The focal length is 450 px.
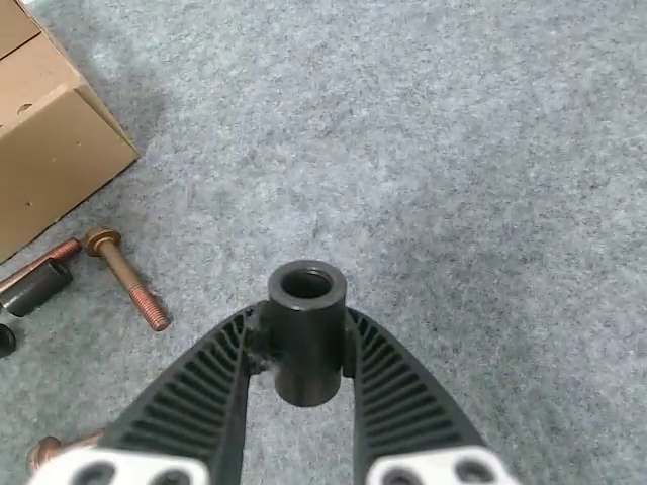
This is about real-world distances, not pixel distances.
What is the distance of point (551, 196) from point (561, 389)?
0.099m

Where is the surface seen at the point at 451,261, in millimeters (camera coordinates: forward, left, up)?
(237, -62, -10)

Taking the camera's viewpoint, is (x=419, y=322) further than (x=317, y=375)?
Yes

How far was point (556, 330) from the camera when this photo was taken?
215mm

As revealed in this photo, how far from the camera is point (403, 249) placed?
0.244 m

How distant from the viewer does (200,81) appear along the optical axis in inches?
12.82

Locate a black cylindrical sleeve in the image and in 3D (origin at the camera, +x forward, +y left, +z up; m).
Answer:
[305, 354], at (0.105, 0.006, -0.026)

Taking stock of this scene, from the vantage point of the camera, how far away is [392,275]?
23.9 centimetres

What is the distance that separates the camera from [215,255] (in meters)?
0.263

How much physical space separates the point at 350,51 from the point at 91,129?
6.74 inches

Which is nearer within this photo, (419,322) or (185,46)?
(419,322)

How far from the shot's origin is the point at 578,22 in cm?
28.7

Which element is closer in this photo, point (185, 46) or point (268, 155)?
point (268, 155)

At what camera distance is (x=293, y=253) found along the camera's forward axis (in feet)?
0.836

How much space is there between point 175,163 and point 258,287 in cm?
10.9

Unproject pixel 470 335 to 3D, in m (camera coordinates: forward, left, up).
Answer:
(0.220, -0.066, -0.045)

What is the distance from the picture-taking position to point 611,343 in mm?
208

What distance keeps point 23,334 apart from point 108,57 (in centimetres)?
21.9
